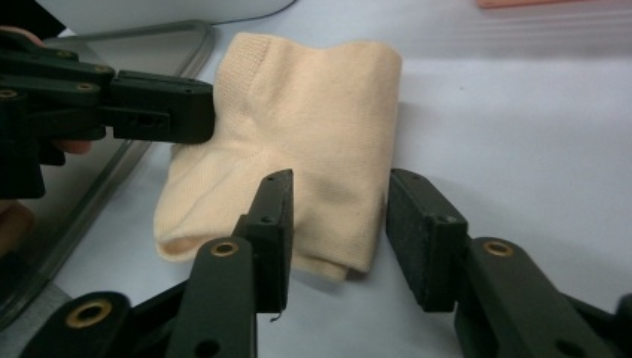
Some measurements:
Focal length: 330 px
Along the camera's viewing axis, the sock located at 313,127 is 12cm out.
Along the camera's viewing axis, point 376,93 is 10cm out.
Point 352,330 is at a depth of 10cm.
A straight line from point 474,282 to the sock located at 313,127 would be 7cm long.
